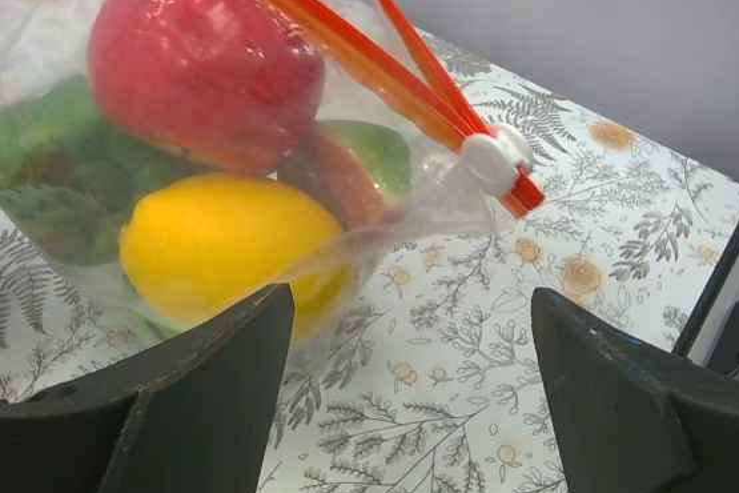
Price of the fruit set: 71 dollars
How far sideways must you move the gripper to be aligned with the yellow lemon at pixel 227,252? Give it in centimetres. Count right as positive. -6.6
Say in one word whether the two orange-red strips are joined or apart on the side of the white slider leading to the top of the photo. Apart
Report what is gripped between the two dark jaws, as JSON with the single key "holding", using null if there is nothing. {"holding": null}
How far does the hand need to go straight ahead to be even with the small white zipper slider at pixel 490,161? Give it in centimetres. 1.6
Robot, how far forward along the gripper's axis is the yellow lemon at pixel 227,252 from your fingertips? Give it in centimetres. 3.2
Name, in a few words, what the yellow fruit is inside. a clear plastic bag
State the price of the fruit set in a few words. 71 dollars
